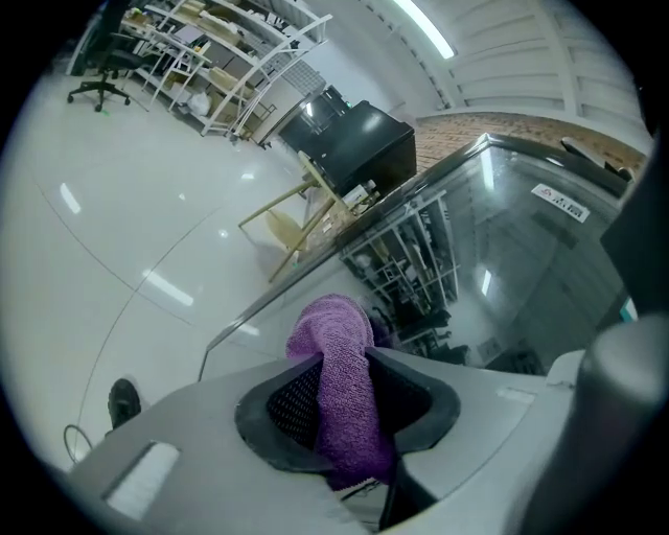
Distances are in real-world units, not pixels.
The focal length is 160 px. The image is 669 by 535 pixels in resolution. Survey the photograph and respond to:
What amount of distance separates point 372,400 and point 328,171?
0.854m

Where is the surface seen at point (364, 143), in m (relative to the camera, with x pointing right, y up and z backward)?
(0.120, 0.601, -0.635)

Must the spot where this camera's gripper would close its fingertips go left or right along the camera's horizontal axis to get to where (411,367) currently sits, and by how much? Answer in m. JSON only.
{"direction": "right", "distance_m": 0.029}

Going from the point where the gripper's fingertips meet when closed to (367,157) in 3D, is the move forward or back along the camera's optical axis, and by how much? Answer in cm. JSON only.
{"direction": "forward", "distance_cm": 52.1}

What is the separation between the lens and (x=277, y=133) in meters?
2.749

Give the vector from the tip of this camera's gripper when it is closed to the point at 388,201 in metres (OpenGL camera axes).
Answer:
(0.066, 0.155, -0.110)

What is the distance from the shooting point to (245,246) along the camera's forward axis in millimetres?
1030

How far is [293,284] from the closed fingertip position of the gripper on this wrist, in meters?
0.200

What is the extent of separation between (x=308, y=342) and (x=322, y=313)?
0.023 meters

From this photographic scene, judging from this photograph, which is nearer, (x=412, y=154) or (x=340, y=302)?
(x=340, y=302)

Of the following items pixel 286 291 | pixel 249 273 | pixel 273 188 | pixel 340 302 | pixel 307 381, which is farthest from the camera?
pixel 273 188

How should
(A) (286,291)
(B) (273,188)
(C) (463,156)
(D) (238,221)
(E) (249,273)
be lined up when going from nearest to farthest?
(C) (463,156) < (A) (286,291) < (E) (249,273) < (D) (238,221) < (B) (273,188)

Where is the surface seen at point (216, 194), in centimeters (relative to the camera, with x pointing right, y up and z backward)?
(-99.0, 59.8, -101.8)

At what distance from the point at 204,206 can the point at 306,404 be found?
1.325m

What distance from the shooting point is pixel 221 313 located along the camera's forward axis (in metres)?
0.658

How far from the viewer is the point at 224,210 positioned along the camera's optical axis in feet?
3.335

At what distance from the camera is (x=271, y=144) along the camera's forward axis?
9.866ft

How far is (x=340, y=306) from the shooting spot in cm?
11.8

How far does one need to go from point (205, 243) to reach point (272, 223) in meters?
0.440

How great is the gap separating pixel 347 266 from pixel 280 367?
0.603ft

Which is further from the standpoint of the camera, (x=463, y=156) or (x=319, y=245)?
(x=319, y=245)

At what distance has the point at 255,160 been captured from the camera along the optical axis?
1970 millimetres

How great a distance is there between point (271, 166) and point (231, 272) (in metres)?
2.395

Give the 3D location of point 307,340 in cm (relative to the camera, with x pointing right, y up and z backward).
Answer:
(-2.3, -5.2, -10.6)

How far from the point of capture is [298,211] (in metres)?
2.176

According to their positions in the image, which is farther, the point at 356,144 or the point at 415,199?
the point at 356,144

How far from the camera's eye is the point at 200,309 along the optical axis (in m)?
0.579
